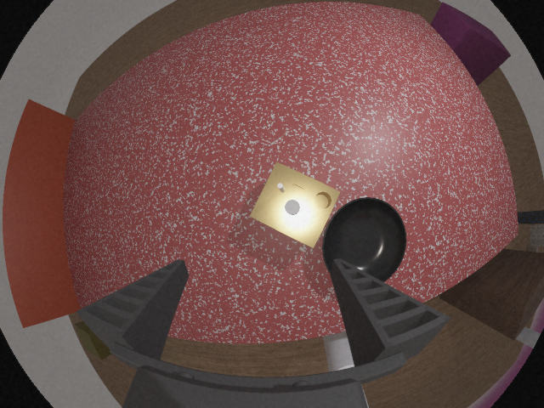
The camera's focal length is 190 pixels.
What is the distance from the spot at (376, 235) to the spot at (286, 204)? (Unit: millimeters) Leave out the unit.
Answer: 202
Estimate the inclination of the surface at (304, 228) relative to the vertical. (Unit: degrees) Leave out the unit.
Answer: 90
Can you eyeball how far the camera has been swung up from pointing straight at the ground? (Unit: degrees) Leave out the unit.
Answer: 9
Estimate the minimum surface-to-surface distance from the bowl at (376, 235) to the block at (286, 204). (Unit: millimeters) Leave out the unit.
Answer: 7
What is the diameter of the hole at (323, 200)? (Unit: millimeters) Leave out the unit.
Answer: 26
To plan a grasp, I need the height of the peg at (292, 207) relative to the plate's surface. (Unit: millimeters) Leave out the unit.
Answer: 29
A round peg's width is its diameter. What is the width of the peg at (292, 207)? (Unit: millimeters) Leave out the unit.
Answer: 21
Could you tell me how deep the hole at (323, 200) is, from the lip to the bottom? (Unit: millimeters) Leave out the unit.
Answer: 33
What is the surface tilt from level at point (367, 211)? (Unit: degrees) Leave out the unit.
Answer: 40
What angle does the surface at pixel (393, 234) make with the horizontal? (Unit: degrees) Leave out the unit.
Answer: 47
